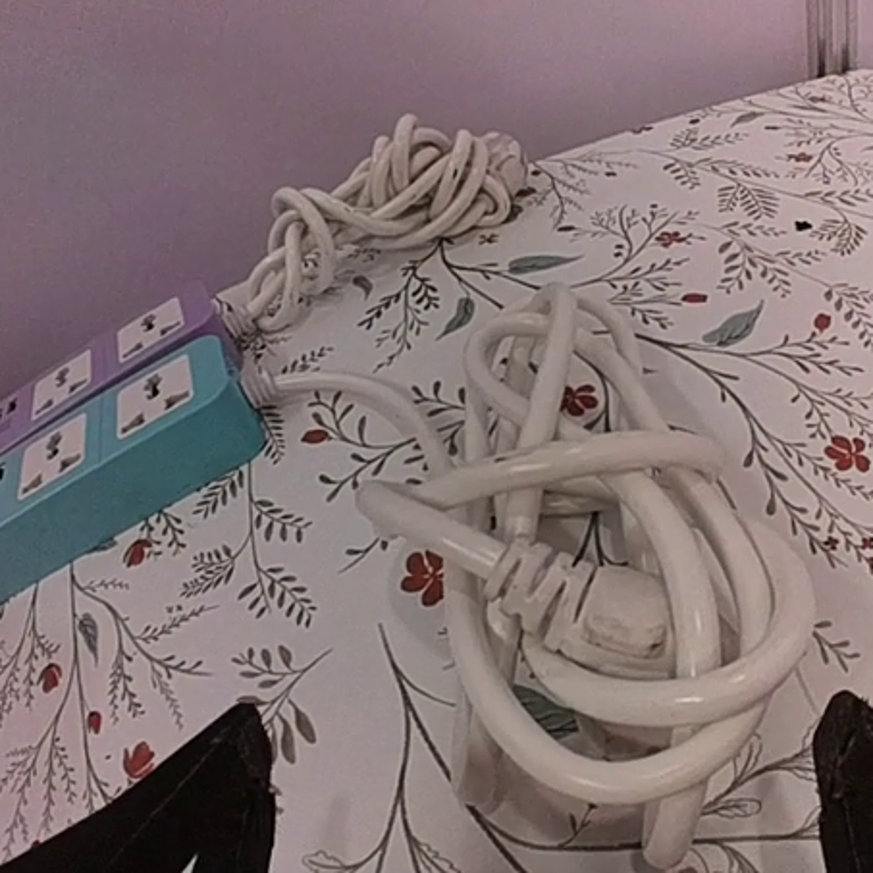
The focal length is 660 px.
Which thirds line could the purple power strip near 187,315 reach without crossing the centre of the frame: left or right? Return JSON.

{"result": "left"}

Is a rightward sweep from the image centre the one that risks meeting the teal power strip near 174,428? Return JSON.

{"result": "no"}

